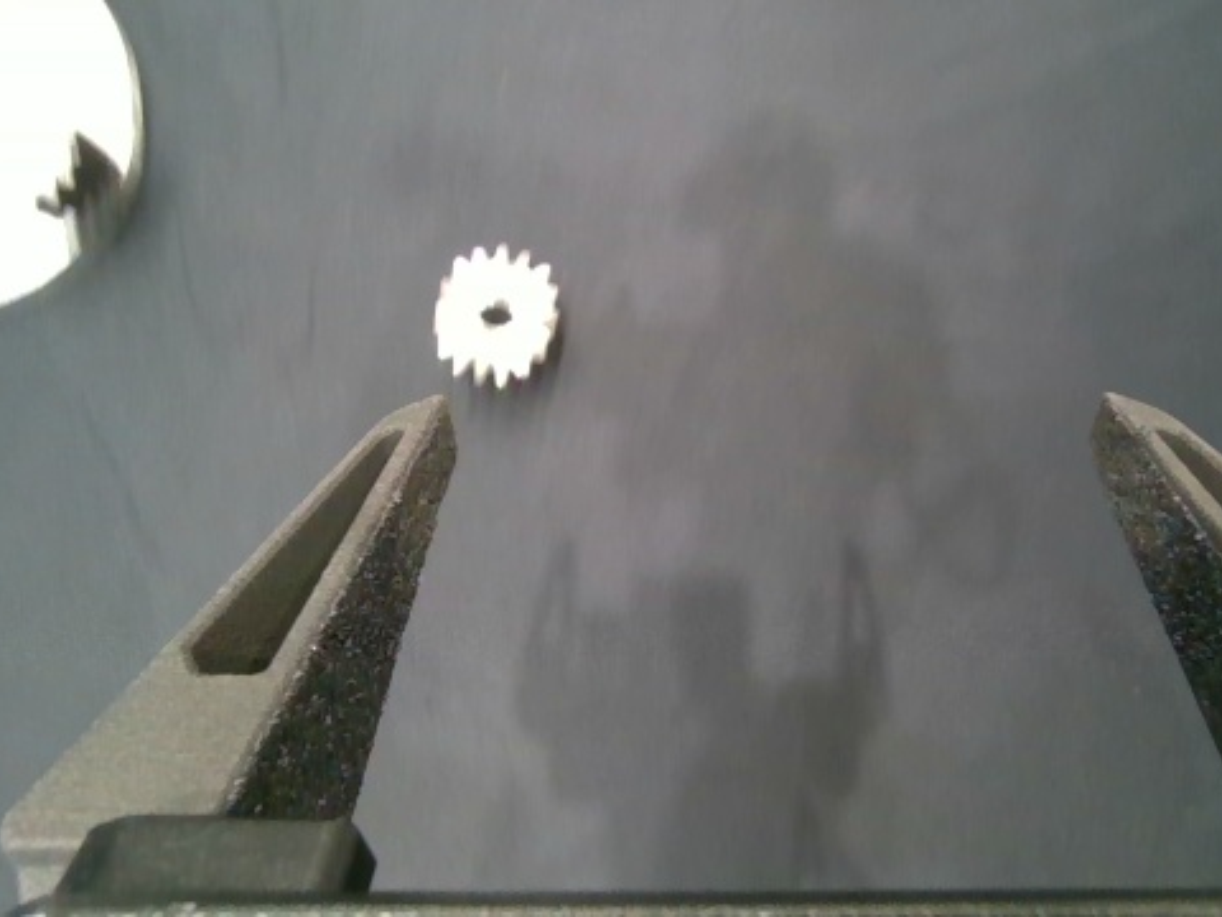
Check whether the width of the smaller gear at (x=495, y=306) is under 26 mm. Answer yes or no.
no
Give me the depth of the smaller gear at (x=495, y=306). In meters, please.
about 0.292 m
